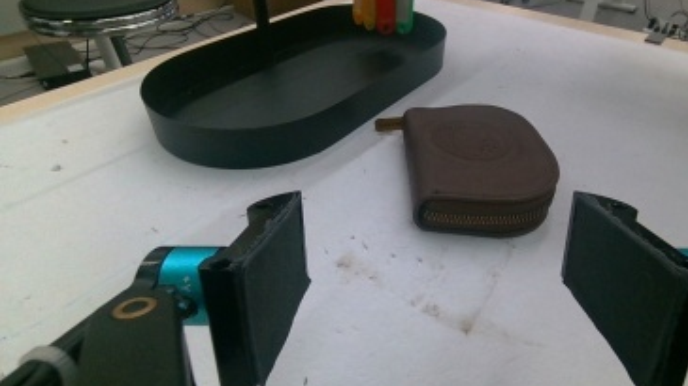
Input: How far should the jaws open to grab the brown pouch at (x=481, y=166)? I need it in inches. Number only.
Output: 3.4
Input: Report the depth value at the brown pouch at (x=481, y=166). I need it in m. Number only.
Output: 0.232
